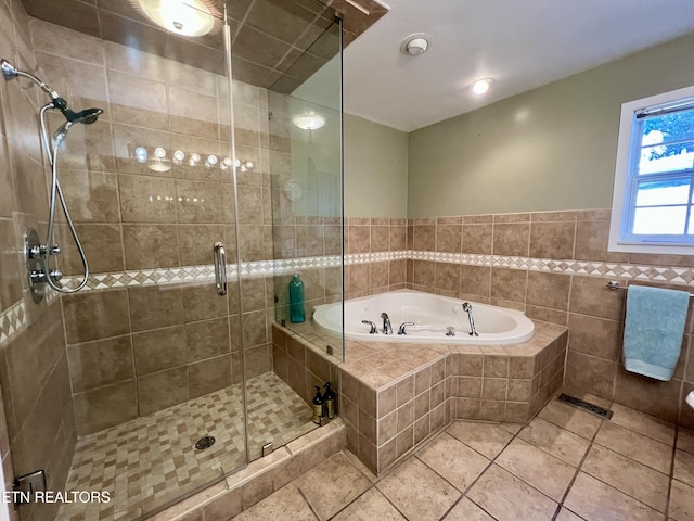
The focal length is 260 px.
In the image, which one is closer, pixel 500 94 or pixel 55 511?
pixel 55 511

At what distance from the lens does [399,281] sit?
302 cm

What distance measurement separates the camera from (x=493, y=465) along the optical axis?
135cm

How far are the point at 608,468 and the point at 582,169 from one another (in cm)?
182

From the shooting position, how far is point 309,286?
7.01ft

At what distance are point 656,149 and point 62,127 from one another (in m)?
3.47

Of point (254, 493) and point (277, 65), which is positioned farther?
point (277, 65)

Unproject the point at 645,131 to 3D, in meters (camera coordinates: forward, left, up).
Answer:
(1.67, -1.92, 0.83)

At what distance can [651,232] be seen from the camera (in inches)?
66.5

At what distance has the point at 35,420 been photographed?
996 mm

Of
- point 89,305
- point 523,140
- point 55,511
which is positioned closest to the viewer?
point 55,511

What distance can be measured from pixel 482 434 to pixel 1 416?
6.84 feet

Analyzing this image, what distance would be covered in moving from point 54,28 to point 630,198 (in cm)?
351

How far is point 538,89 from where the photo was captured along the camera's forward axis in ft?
6.57

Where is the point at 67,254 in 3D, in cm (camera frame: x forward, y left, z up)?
(143, 155, 3)

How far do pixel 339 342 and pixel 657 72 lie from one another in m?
2.52

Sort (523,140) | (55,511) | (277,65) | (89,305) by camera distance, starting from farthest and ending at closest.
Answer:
1. (523,140)
2. (277,65)
3. (89,305)
4. (55,511)

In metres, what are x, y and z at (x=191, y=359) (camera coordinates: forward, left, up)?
(1.86, 1.12, -0.71)

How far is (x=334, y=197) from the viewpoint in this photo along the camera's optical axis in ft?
6.51

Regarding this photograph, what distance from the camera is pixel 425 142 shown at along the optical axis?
2771 millimetres

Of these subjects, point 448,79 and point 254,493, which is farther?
point 448,79

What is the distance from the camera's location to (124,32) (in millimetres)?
1431

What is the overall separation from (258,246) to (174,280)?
0.62 m
